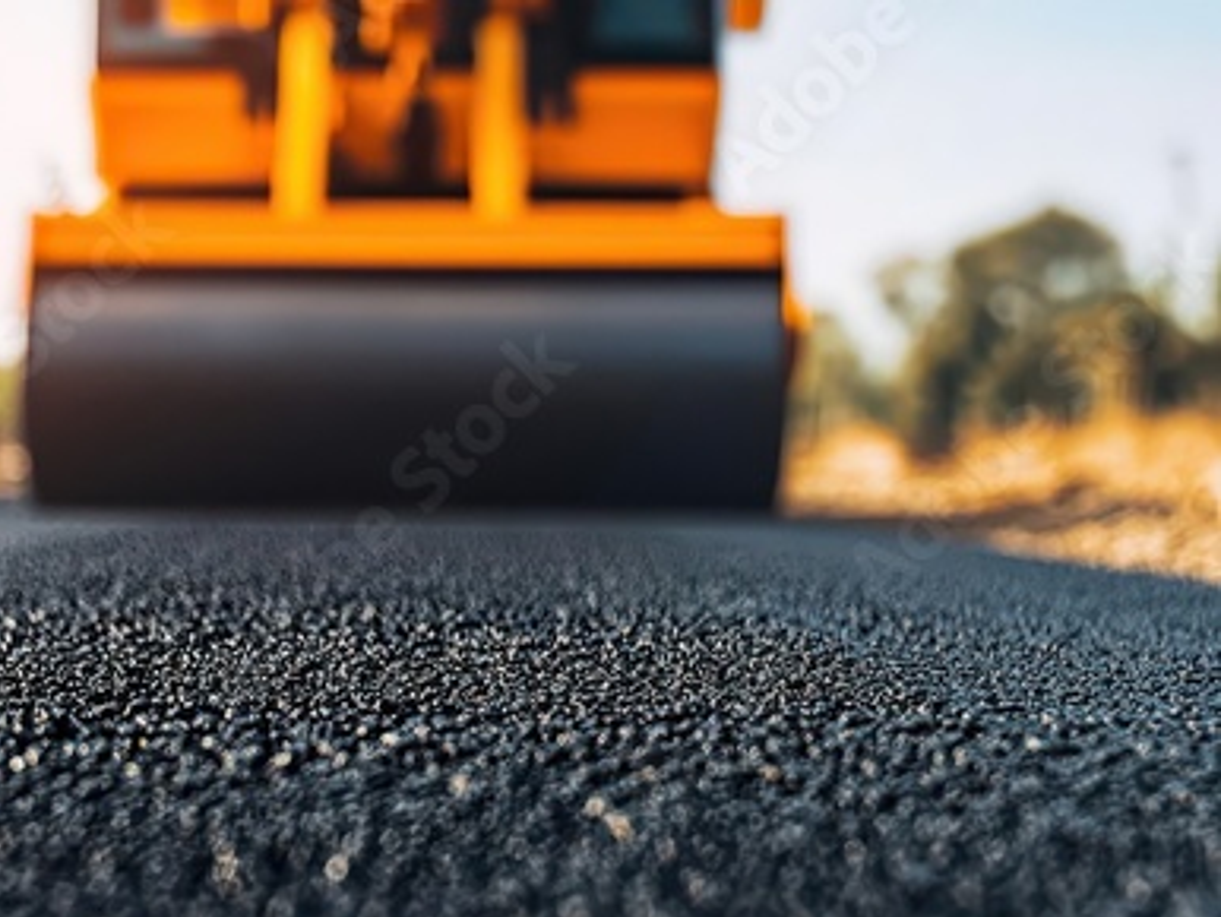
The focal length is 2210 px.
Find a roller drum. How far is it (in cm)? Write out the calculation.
Location: (406, 393)
Edge pixels: (26, 387), (779, 393)
Size in the image = sqrt((779 - 26)^2 + (393 - 387)^2) = 753 px
True size: about 168.5 cm
Distance from the camera = focal length * true size / size in the image = 2210 * 168.5 / 753 = 494.5 cm
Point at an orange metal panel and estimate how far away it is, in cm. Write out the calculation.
Location: (403, 241)
Edge pixels: (36, 235), (782, 241)
Size in the image = sqrt((782 - 36)^2 + (241 - 235)^2) = 746 px
True size: about 167.5 cm
Distance from the camera = focal length * true size / size in the image = 2210 * 167.5 / 746 = 496.2 cm
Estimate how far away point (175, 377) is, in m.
4.93
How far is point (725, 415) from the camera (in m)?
4.96
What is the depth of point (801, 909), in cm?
260.4
